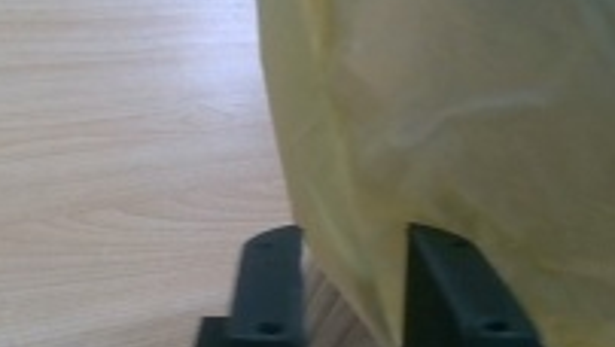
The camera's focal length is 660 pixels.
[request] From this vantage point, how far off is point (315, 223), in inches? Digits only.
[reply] 5
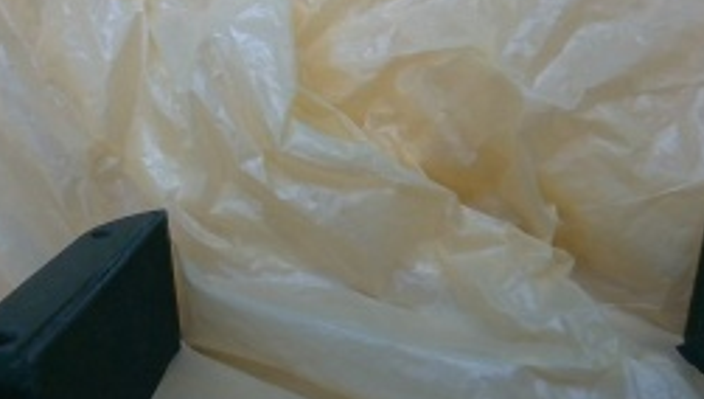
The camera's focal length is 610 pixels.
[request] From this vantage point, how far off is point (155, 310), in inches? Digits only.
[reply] 3
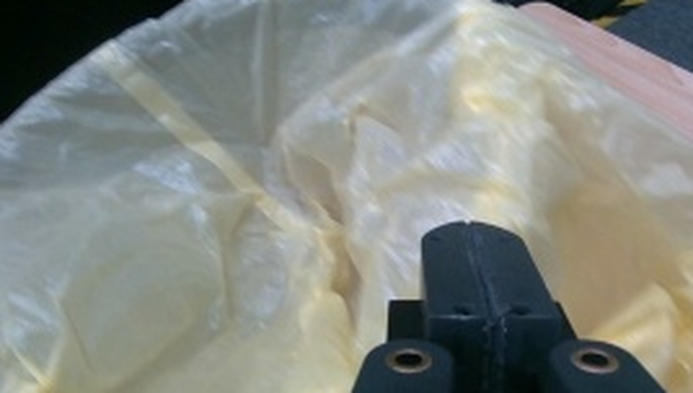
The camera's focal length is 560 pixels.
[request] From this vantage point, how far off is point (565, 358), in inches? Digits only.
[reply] 3
